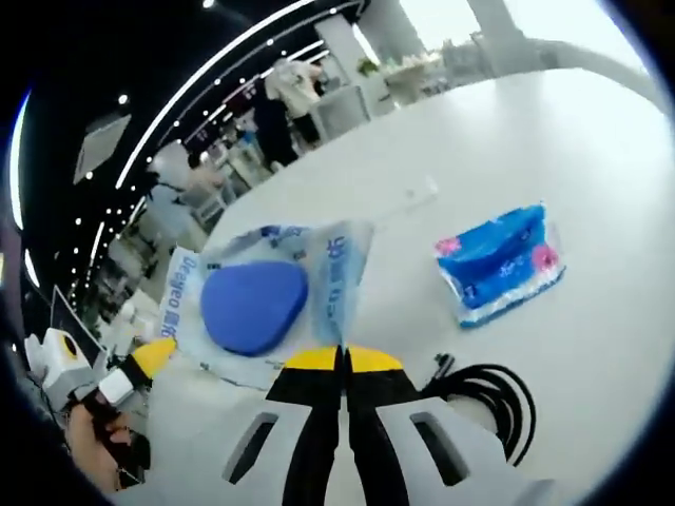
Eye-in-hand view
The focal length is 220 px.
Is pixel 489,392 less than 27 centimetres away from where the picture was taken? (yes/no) Yes.
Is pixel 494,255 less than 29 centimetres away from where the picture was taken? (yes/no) Yes.
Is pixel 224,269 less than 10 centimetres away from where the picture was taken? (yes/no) No.
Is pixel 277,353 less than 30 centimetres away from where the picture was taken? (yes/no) Yes.
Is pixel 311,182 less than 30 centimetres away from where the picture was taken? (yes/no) No.
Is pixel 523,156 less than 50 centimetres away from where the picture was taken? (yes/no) Yes.
